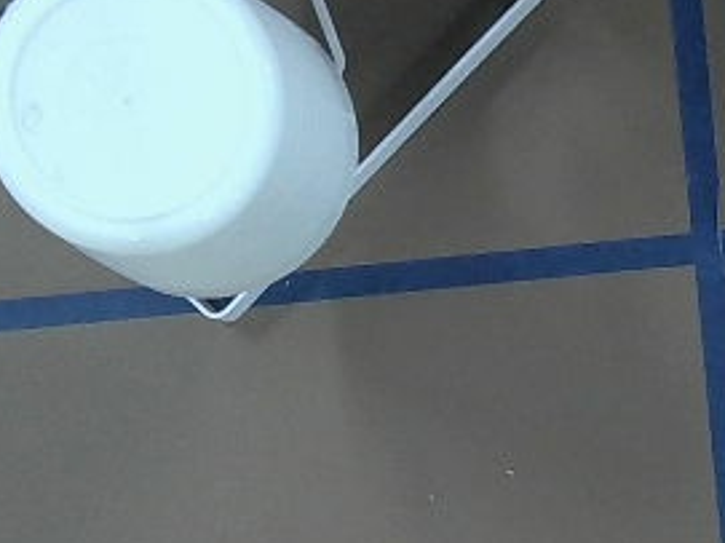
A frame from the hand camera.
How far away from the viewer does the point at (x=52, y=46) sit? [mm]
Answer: Close to 243 mm.
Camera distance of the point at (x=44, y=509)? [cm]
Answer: I'd say 40.2 cm.
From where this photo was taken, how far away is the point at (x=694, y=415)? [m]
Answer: It's about 0.373 m away.
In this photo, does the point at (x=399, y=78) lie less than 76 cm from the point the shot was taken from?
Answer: yes
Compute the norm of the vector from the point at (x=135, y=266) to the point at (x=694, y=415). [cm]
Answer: I get 19.4 cm.
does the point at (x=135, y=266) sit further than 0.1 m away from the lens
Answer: yes
